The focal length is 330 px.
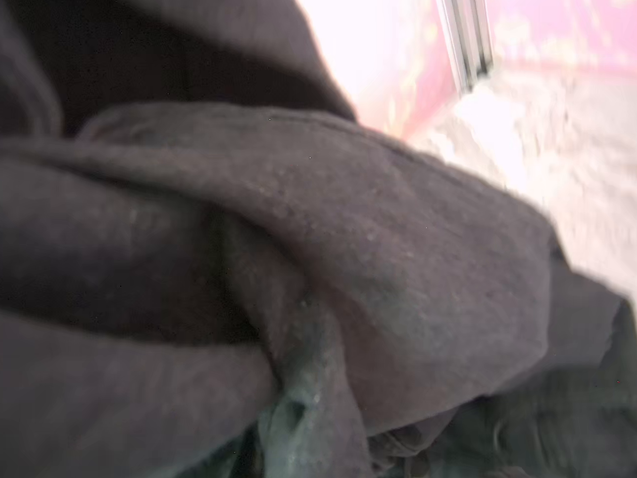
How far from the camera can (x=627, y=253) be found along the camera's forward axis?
0.944 ft

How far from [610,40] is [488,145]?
15.0cm

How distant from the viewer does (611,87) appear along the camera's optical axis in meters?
0.38

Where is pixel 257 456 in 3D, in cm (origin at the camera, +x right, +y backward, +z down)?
(-1.4, -7.1, 4.4)

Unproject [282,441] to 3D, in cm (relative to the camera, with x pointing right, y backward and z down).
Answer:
(-0.8, -6.5, 3.7)

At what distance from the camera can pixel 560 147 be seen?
365 mm

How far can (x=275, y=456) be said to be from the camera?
64 mm

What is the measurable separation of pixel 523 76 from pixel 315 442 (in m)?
0.51

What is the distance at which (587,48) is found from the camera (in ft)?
1.36

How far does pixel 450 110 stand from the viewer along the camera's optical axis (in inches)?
18.71

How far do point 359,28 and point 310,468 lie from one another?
466 mm

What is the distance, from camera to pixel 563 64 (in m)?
0.44

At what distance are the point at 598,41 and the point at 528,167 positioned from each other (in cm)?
16.4

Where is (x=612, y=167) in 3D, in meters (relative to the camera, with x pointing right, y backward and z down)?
(0.255, -0.331, -0.059)

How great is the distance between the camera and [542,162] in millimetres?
365

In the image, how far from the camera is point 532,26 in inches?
17.44
